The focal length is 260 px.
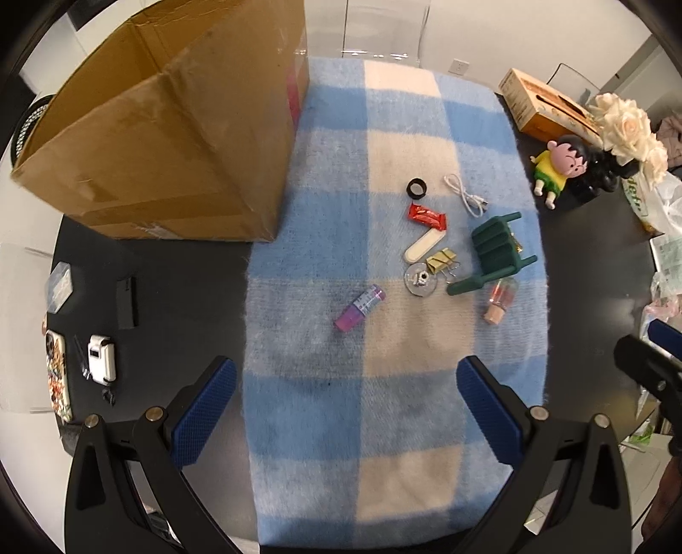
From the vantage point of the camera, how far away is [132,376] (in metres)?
0.242

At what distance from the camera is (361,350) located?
265 mm

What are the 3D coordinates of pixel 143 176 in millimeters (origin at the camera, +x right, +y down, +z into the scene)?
(-138, -71, 126)

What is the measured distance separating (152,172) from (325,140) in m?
0.235

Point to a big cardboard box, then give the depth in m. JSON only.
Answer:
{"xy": [171, 141], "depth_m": 0.099}

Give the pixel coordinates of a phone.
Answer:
(58,375)

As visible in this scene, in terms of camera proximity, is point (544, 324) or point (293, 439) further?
point (544, 324)

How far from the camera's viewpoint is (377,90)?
1.084 ft

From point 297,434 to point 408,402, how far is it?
12.6 cm

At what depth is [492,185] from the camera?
31.2 cm

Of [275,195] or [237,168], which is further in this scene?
[275,195]

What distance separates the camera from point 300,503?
0.229 meters

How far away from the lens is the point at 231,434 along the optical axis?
24.0 cm

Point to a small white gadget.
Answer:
[101,357]

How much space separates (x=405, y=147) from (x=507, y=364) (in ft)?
1.021

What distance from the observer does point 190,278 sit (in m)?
0.268

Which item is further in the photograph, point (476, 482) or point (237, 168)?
point (476, 482)

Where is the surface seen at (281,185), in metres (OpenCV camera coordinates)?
(-0.073, -0.106, 0.269)

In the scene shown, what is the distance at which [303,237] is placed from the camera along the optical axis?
28.0 centimetres

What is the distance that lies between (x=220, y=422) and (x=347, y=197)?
301mm

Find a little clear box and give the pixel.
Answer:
(60,287)
